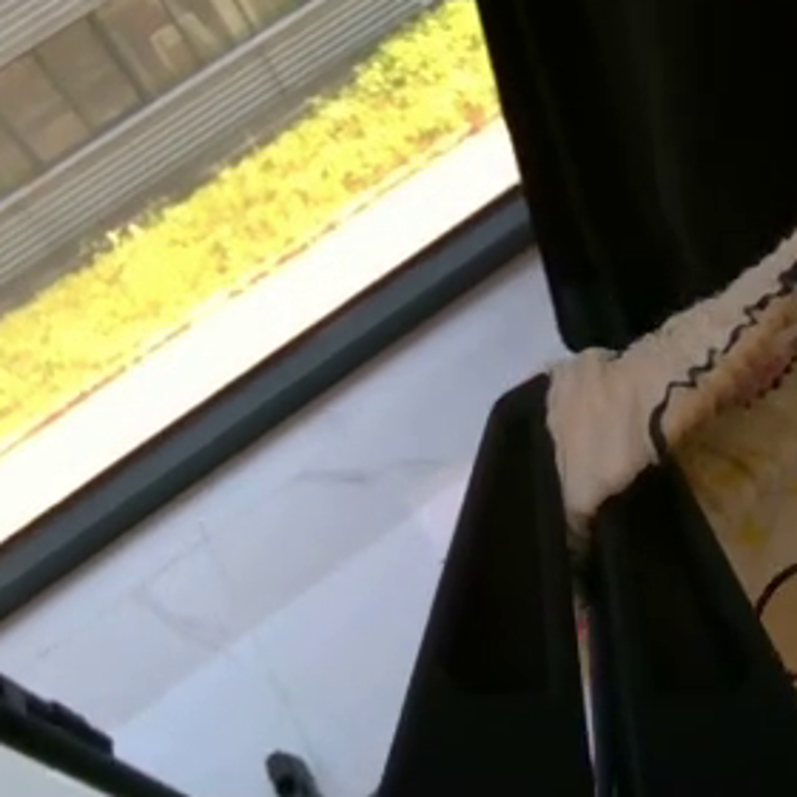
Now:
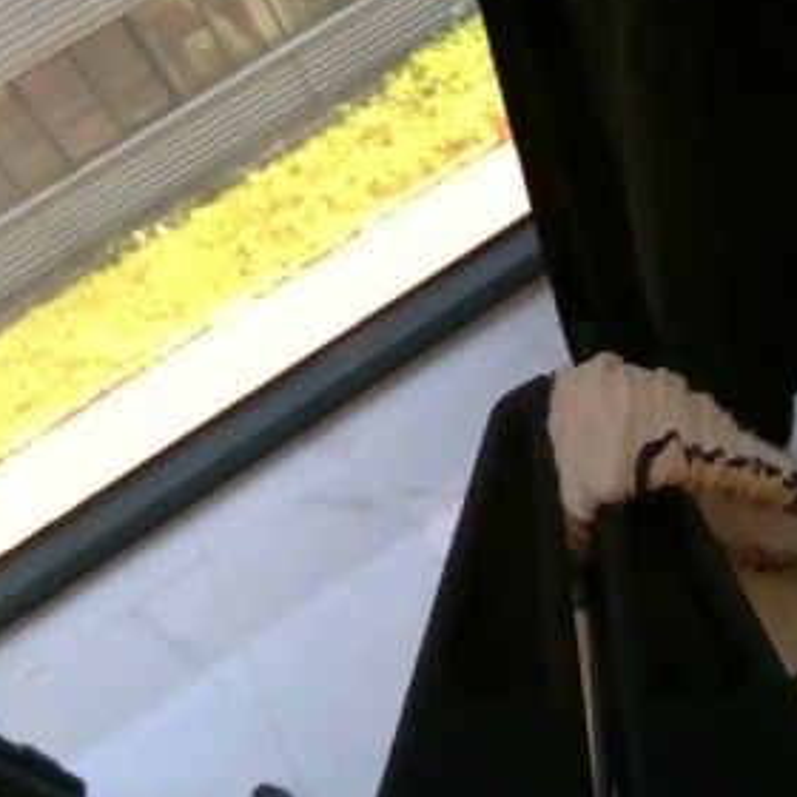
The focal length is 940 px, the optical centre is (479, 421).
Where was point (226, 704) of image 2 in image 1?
[235, 677]
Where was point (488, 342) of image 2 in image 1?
[478, 316]
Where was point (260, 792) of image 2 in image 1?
[274, 760]
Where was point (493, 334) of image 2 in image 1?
[483, 308]
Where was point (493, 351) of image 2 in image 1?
[484, 325]
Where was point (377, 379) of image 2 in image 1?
[368, 355]
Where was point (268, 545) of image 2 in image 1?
[269, 521]
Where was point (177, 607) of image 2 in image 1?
[181, 586]
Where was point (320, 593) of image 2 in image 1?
[323, 565]
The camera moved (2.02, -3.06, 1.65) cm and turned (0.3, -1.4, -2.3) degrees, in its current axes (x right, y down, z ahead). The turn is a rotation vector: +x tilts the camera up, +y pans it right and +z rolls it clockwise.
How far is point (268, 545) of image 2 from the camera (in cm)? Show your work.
Same point in image 1: (269, 521)
Lens distortion: small
Corrected for the turn = (269, 521) rotated by (-0.3, 1.4, 2.3) degrees = (289, 517)
Parallax in y = 517 − 545 = -28 px
Pixels from centre = 517 − 421 = 96 px
Depth = (focal length × move down − pixels from centre × move ahead) / parallax = (940 × (-3.06) − 96 × 1.65) / (-28) = (-2876.4 − 158.4) / (-28) = -3034.8 / (-28) = 108.4 cm
